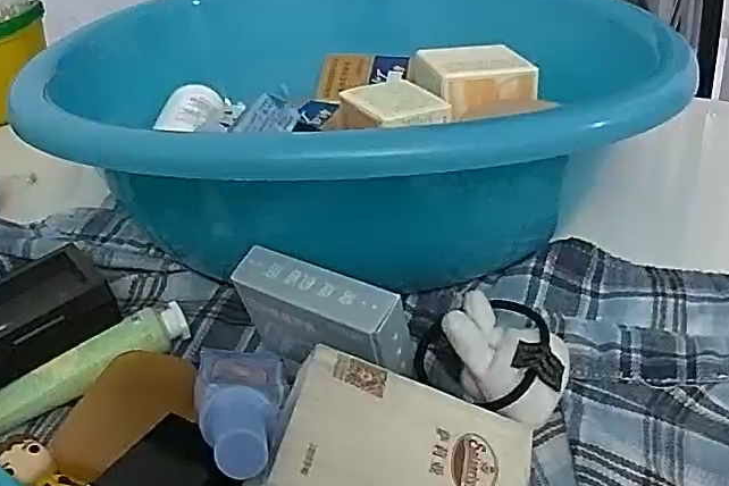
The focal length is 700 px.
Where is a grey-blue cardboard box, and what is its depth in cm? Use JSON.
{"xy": [327, 307], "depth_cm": 23.5}
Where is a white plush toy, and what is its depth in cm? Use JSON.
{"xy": [497, 358], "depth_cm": 23.9}
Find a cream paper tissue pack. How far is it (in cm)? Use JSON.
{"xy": [407, 471], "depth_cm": 18.8}
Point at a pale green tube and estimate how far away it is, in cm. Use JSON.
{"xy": [55, 375], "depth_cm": 26.3}
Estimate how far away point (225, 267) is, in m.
0.29
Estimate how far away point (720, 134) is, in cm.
43.0
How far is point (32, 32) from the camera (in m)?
0.53
